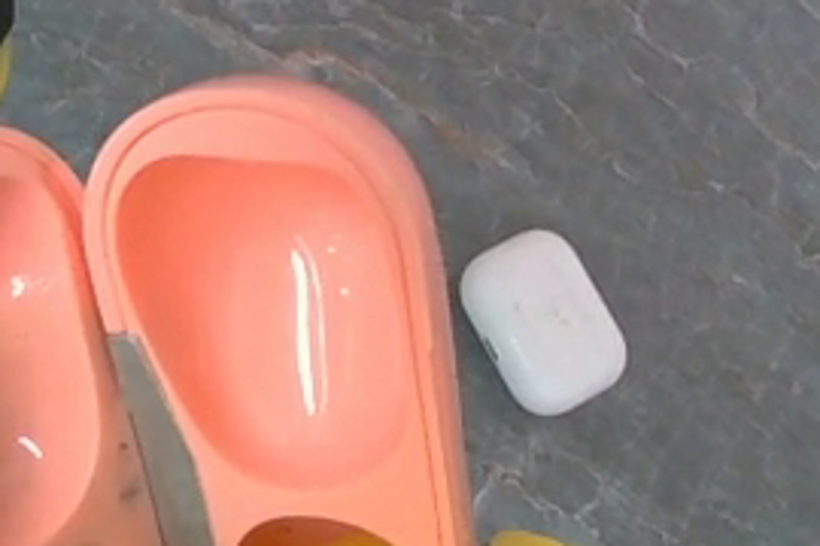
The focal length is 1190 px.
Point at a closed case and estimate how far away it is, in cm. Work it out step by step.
Pixel: (542, 320)
Edges: (498, 243), (588, 401)
Size in the image = √((588 - 498)² + (401 - 243)²) = 182 px
Physical size ≈ 6.0 cm
Depth = focal length · physical size / size in the image = 1190 · 6.0 / 182 = 39.2 cm
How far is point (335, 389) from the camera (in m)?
0.080
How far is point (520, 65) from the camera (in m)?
0.457
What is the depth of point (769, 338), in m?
0.450
